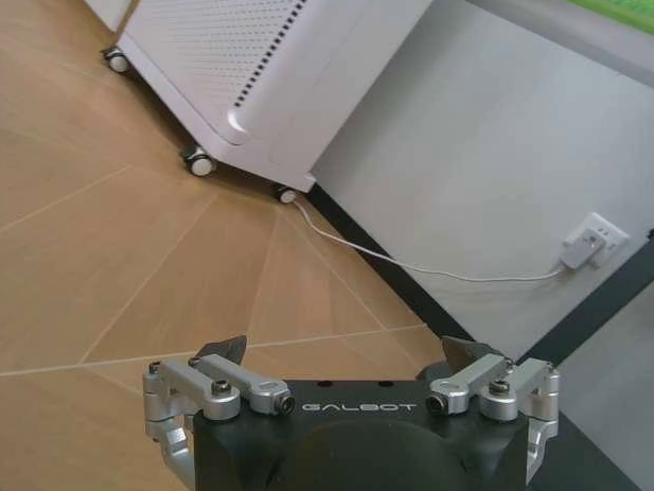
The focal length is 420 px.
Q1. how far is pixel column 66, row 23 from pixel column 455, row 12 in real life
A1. about 1.066 m

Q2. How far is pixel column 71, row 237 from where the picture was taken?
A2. about 0.471 m

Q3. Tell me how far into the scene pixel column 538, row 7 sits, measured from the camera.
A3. about 0.983 m

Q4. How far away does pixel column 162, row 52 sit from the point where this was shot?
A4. about 0.964 m

